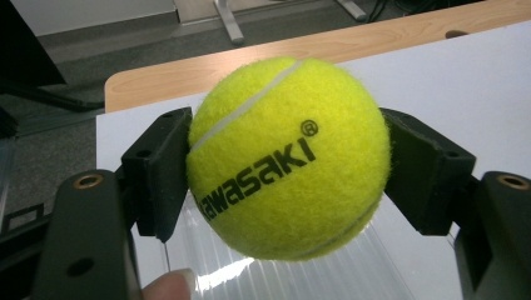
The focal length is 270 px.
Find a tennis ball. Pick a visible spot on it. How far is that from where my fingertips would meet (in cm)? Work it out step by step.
Where the fingertips would meet: at (277, 138), depth ≈ 10.8 cm
Tennis ball: at (288, 159), depth ≈ 7.6 cm
Forward = object depth − fingertip depth = 7.6 − 10.8 = -3.2 cm
Right of the fingertips ≈ 0.2 cm
Down from the fingertips ≈ 0.7 cm
Distance = √(forward² + right² + down²) = √((-3.2)² + 0.2² + 0.7²) = 3.3 cm
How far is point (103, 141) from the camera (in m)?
0.29
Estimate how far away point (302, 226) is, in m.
0.08
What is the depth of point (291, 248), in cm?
8.4
